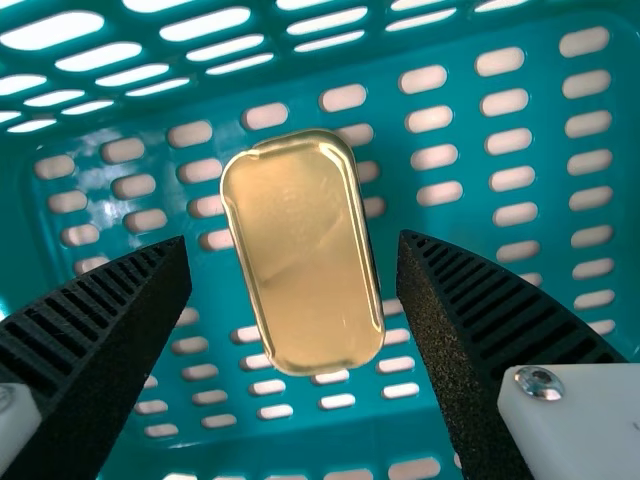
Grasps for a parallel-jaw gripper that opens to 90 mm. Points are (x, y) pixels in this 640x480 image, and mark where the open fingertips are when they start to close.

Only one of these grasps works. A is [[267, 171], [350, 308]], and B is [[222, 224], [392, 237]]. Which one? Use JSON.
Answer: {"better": "B", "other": "too_narrow"}

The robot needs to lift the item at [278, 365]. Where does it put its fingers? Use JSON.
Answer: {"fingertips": [[232, 258], [391, 227]]}

